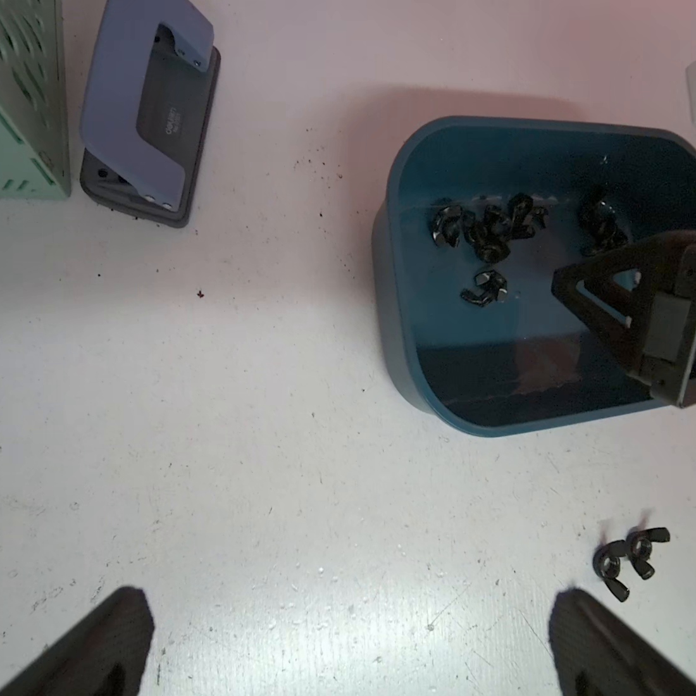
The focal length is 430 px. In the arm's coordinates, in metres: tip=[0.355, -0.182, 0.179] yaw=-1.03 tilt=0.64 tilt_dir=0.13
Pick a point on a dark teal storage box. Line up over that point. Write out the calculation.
Dark teal storage box: pixel (505, 367)
Where the gripper would land: (267, 496)
Error right in the image ≈ 0.166 m
Error up in the image ≈ 0.078 m
Image right, in the arm's axes = (cos(yaw), sin(yaw)) = (cos(-1.03), sin(-1.03)) = (0.515, -0.857)
Image up, in the arm's axes = (-sin(yaw), cos(yaw)) = (0.857, 0.515)
Move = error right × image right + error up × image up = 0.166 × (0.515, -0.857) + 0.078 × (0.857, 0.515) = (0.152, -0.102) m
Goal = tip + move = (0.355, -0.182) + (0.152, -0.102) = (0.507, -0.284) m
Distance to move = √(0.152² + (-0.102)²) = 0.183 m
Already lined up (within 0.02 m)? 0.183 ≥ 0.02, so no
